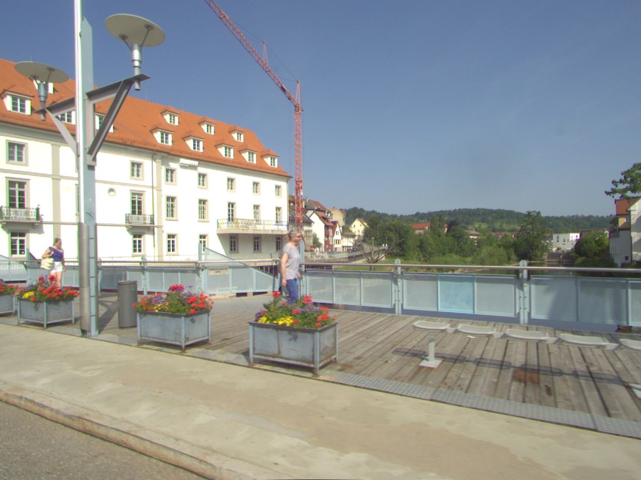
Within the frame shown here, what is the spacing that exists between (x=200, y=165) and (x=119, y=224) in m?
10.7

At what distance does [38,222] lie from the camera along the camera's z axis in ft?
95.1

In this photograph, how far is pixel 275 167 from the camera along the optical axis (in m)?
51.6

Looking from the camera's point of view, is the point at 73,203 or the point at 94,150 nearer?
the point at 94,150

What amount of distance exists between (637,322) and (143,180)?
37.3 metres

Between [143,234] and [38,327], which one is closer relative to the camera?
[38,327]

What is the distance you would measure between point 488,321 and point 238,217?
40.2 metres

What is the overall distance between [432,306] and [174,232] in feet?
116

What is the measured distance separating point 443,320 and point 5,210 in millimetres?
32573

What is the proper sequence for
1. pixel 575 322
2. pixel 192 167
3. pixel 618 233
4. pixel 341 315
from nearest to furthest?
pixel 575 322, pixel 341 315, pixel 192 167, pixel 618 233

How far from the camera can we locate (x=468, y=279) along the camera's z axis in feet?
24.4

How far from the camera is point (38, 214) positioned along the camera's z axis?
95.4ft

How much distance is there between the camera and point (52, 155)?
3041 cm

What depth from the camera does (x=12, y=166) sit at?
2840 centimetres

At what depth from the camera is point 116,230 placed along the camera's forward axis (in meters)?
34.1

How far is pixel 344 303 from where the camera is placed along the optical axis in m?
8.61

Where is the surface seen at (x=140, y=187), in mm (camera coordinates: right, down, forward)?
(-16614, -4687, 35862)

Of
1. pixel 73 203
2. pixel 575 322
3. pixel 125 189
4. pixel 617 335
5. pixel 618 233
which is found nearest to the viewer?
pixel 617 335

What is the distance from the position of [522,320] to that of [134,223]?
113ft

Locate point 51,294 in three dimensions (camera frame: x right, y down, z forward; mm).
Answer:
(-4786, 933, 6858)

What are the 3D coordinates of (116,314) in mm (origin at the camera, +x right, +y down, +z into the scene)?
(-4253, 1500, 8071)

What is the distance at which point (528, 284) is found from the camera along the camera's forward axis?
6967 mm

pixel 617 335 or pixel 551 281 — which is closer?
pixel 617 335
